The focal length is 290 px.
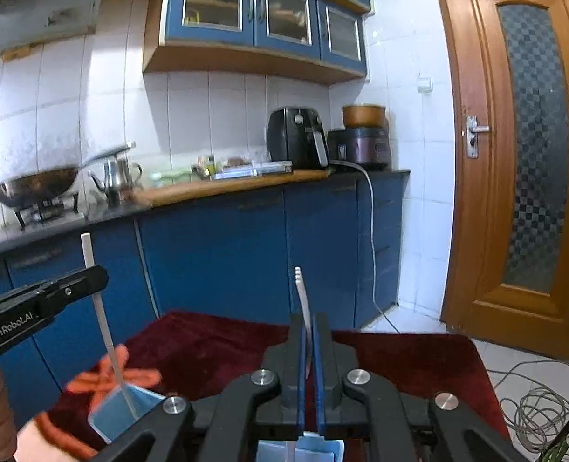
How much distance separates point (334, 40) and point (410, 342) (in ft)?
4.553

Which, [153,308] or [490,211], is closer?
[153,308]

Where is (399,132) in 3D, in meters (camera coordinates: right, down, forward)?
(0.585, -0.519, 1.340)

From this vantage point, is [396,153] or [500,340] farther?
[396,153]

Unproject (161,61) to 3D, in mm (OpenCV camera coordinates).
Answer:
(-495, -672, 911)

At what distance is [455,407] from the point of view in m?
0.055

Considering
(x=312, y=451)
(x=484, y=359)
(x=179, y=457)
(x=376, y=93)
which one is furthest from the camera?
(x=376, y=93)

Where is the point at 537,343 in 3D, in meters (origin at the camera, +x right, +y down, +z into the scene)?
(1.154, 0.503, 0.844)

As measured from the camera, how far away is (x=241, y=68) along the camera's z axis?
1.171 meters

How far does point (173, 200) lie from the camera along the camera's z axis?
2.141 ft

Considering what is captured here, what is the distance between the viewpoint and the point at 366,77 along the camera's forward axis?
1.377m

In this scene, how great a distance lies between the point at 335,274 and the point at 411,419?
111.2 cm

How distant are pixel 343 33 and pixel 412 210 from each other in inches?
40.03

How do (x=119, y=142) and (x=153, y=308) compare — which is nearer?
(x=153, y=308)

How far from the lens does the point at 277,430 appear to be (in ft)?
0.204

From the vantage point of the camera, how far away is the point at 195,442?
5.9 centimetres

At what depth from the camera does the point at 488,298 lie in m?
1.045

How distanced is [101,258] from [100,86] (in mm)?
782

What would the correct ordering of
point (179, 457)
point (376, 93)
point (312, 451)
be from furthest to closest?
point (376, 93) > point (312, 451) > point (179, 457)

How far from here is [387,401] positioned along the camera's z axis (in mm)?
61

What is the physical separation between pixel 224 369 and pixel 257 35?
1131 mm

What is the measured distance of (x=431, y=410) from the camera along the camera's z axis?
58 millimetres

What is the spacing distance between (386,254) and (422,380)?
113.8cm
